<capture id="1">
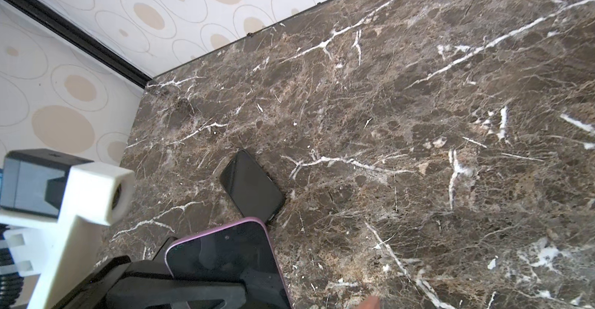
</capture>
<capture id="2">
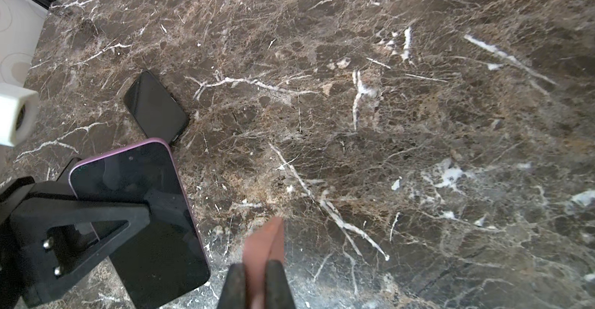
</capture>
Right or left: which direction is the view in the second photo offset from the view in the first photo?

right

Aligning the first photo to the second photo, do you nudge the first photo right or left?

left

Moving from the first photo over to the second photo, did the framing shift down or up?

down

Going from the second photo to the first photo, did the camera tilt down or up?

up

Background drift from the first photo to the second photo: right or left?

left

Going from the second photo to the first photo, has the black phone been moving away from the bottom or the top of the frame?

the top

